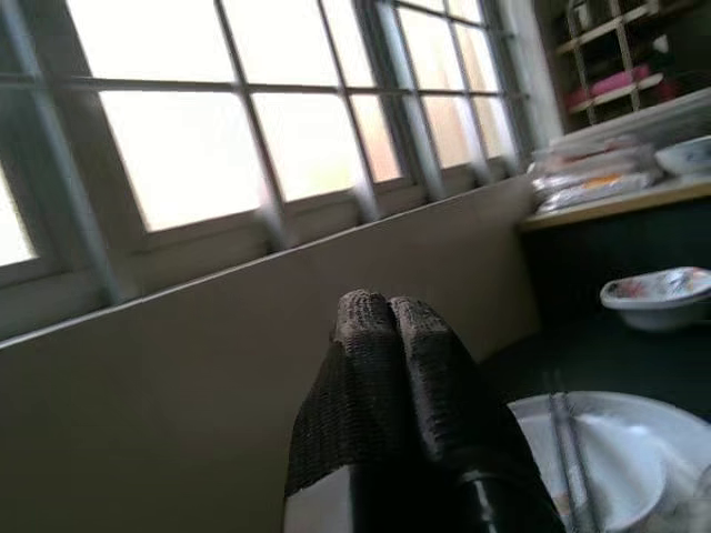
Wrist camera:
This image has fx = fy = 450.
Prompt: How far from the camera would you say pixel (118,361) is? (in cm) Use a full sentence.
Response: The camera sees pixel (118,361) at a depth of 32.4 centimetres.

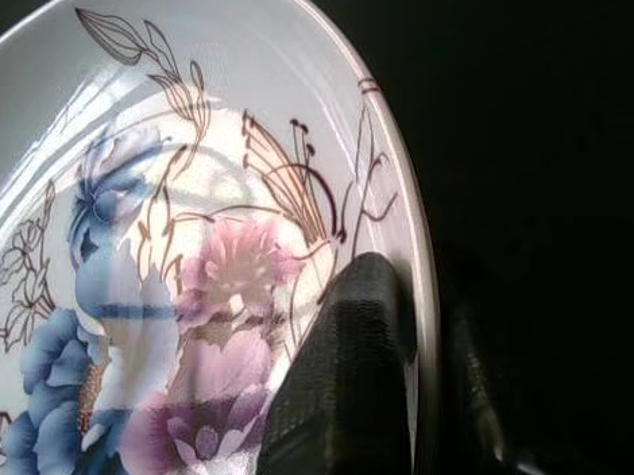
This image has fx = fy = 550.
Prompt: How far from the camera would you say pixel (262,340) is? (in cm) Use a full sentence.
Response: The camera sees pixel (262,340) at a depth of 12.2 centimetres.

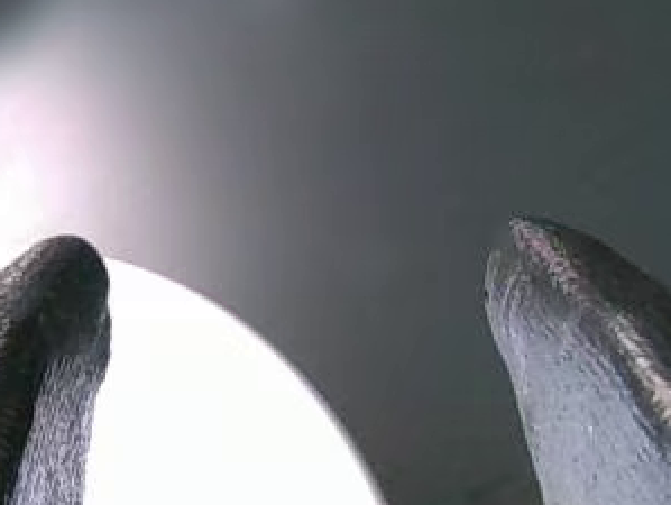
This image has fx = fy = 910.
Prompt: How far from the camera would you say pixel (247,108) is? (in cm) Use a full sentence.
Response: The camera sees pixel (247,108) at a depth of 30.9 centimetres.

